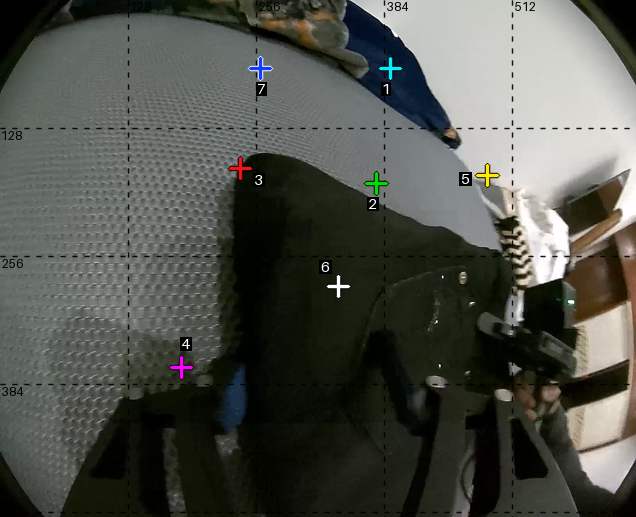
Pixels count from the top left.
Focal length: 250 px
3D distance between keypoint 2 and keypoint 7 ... 18.8 cm
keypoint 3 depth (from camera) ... 14.5 cm
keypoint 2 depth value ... 23.5 cm
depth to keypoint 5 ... 73.4 cm
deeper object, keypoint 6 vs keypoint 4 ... Keypoint 6
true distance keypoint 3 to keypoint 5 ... 96.2 cm
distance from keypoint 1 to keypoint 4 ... 47.6 cm
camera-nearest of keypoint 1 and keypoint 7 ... Keypoint 7
